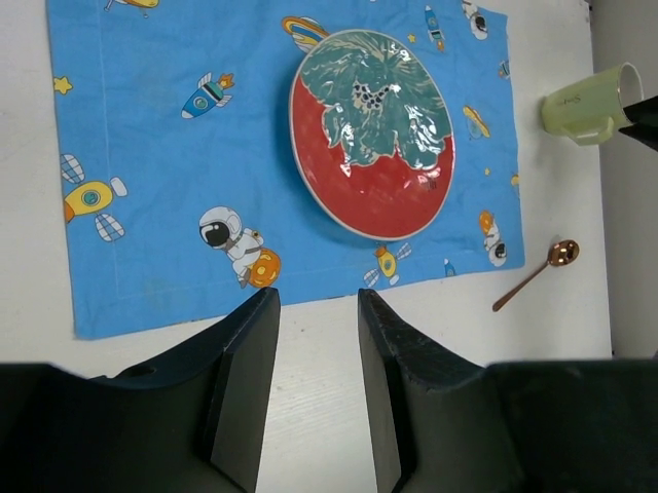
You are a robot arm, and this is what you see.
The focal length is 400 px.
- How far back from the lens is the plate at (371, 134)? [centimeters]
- Approx. 42.0 centimeters.
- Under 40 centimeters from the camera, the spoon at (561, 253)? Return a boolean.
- False
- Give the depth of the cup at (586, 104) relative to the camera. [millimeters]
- Approx. 556 millimeters.
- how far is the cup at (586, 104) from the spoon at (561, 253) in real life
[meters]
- Approx. 0.220 meters.
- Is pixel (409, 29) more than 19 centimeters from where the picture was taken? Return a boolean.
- True
